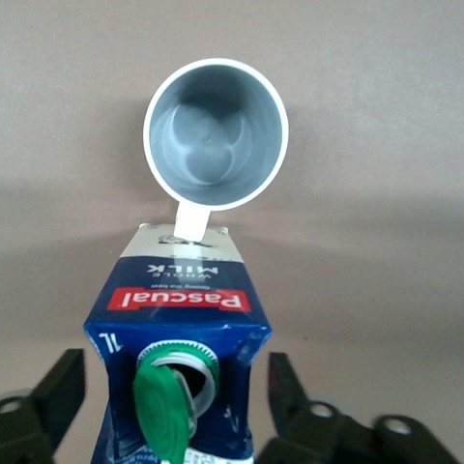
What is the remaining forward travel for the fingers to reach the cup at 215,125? 13.9 cm or so.
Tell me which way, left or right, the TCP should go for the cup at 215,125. Right, as far as I can tell.
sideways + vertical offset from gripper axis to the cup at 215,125 Move 2.2 cm to the right and 13.7 cm up.
